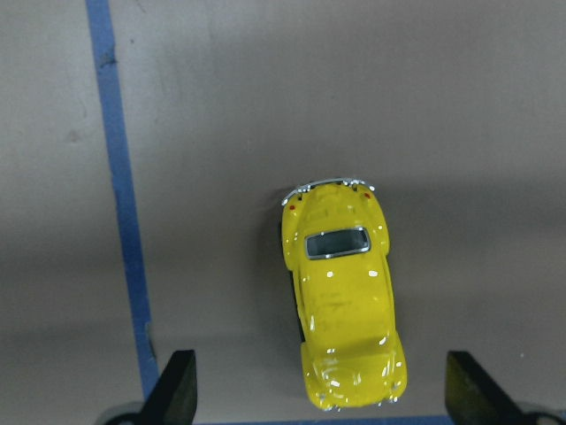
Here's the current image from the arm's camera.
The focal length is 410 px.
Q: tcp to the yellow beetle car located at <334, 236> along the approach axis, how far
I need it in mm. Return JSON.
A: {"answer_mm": 13}
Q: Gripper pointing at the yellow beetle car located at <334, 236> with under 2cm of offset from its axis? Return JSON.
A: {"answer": false}
